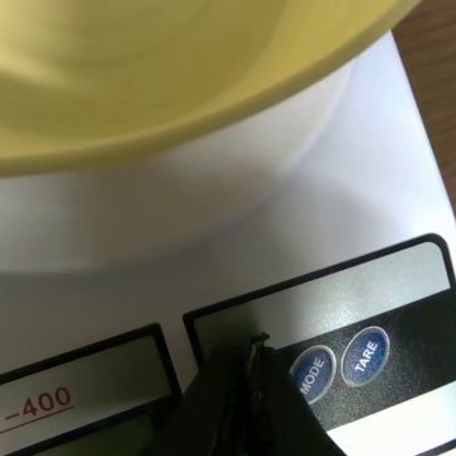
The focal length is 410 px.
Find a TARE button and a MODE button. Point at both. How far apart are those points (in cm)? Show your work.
TARE button: at (365, 357), depth ≈ 10.1 cm
MODE button: at (308, 371), depth ≈ 9.9 cm
Gap across the image ≈ 1.5 cm
Depth gap = 10.1 − 9.9 = 0.2 cm
Straight-line distance = √(gap across the image² + depth gap²) = √(1.5² + 0.2²) = 1.5 cm
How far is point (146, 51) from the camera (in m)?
0.09
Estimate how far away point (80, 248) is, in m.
0.09
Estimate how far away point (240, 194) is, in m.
0.10
